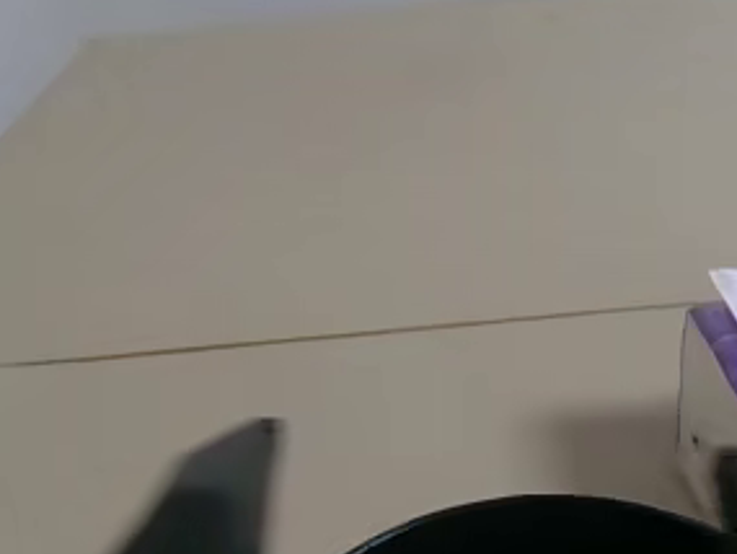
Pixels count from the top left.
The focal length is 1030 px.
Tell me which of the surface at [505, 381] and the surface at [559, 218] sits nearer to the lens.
The surface at [505, 381].
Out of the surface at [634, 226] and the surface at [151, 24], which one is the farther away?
The surface at [151, 24].
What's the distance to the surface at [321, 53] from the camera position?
83.3 centimeters.
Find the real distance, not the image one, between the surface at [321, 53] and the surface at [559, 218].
37.5 centimeters.
